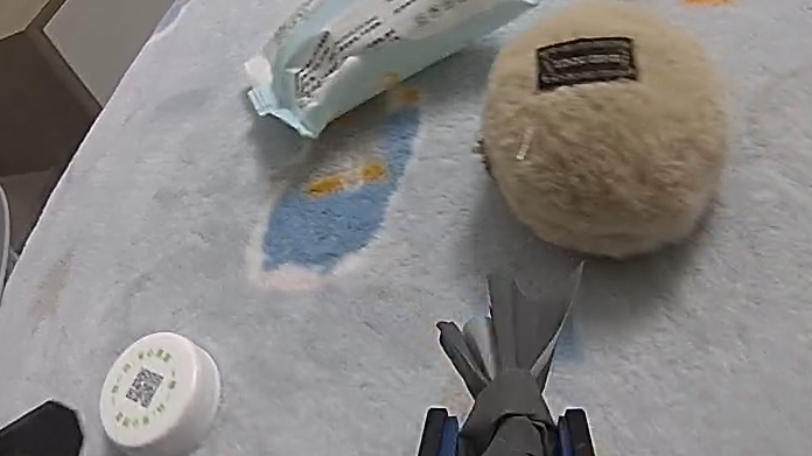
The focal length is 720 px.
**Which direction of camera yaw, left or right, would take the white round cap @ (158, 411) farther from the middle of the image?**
right

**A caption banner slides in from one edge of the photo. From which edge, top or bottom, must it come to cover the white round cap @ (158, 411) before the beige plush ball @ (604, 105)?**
bottom

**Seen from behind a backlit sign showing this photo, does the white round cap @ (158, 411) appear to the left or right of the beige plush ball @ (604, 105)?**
right

